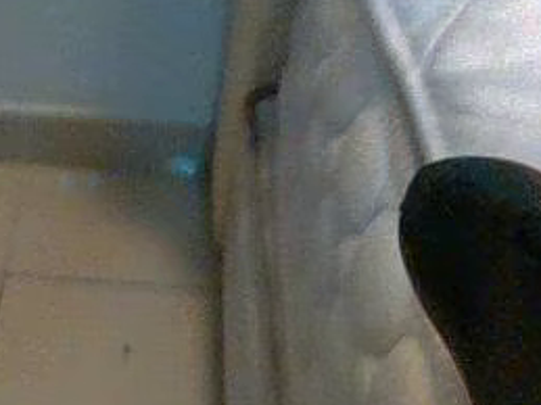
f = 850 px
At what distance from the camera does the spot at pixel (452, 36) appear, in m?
Roughly 0.403 m from the viewpoint.
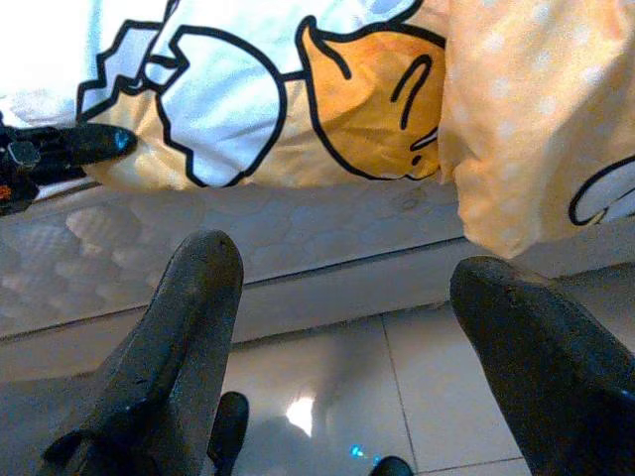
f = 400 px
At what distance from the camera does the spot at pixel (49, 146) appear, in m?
Roughly 0.259 m from the viewpoint.
